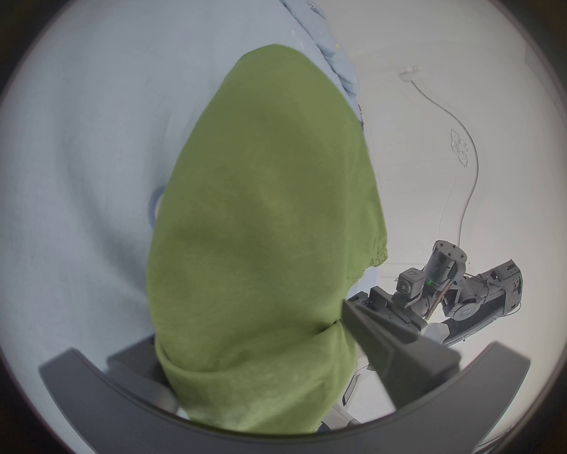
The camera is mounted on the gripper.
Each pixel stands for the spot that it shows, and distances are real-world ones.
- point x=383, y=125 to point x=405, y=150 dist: 22.1 cm.
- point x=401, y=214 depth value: 67.7 cm.
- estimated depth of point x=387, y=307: 18.3 cm.
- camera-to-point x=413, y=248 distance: 63.1 cm.
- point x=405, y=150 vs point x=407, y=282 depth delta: 49.0 cm.
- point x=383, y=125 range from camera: 72.6 cm.
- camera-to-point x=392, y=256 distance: 70.0 cm.
